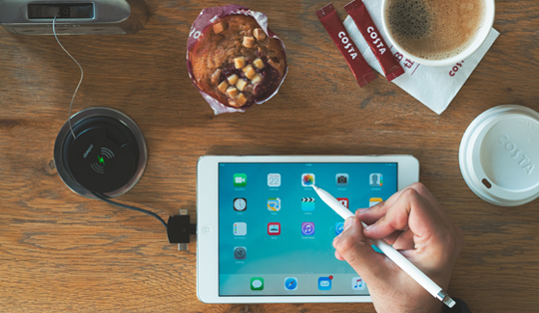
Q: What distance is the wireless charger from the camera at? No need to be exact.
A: About 43cm
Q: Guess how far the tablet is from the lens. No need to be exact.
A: About 44cm
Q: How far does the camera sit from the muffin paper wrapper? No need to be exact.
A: About 43cm
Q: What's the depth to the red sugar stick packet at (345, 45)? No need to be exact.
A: About 44cm
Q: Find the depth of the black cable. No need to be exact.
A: About 44cm
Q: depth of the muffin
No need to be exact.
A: About 39cm
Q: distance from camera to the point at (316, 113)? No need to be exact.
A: About 45cm
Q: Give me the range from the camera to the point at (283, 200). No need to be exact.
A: About 44cm
